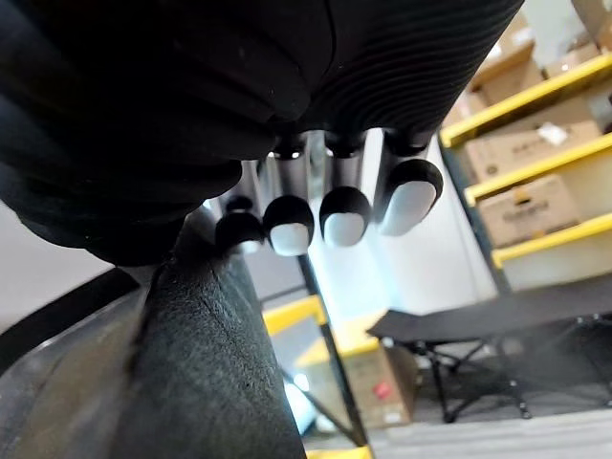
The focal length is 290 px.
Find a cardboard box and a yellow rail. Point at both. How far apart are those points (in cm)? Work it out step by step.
Cardboard box: at (559, 128), depth ≈ 118.3 cm
Yellow rail: at (553, 85), depth ≈ 108.4 cm
Gap in the image plane ≈ 16.8 cm
Depth gap = 118.3 - 108.4 = 9.9 cm
Total distance = √(gap in the image plane² + depth gap²) = √(16.8² + 9.9²) = 19.5 cm
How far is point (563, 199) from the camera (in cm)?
123.5
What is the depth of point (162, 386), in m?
0.072
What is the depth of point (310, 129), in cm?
9.3
